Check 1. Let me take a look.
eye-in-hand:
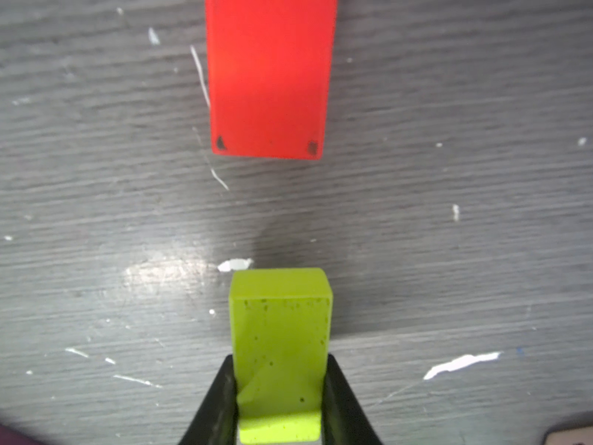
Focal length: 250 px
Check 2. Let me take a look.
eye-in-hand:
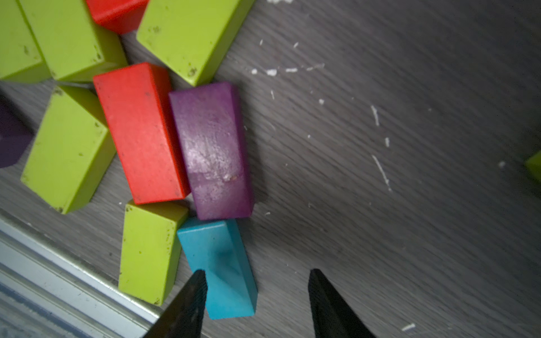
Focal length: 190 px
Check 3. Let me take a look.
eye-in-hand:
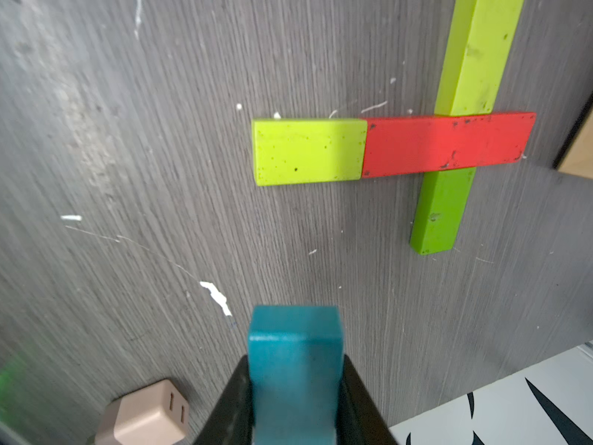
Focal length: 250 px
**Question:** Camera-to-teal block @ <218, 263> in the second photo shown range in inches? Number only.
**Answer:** 4.1

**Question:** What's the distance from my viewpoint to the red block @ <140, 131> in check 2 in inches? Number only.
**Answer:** 3.5

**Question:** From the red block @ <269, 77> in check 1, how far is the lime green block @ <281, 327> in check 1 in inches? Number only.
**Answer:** 2.4

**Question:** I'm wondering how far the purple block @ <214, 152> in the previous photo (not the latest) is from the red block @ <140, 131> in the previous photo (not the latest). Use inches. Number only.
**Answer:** 1.4

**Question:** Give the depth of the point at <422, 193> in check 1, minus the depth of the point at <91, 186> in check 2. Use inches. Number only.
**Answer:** -1.0

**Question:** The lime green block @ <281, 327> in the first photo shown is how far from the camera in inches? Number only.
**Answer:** 2.8

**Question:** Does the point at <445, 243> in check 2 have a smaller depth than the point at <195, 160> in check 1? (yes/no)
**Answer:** no

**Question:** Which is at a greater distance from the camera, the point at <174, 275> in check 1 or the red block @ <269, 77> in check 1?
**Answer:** point at <174, 275> in check 1

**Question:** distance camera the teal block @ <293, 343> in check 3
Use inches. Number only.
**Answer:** 2.9

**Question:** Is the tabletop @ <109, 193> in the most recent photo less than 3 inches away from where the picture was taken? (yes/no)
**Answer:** no

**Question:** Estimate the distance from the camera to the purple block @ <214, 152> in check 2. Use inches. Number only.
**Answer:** 3.4

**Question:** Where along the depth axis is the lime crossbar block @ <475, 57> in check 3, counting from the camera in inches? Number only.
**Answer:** 5.3

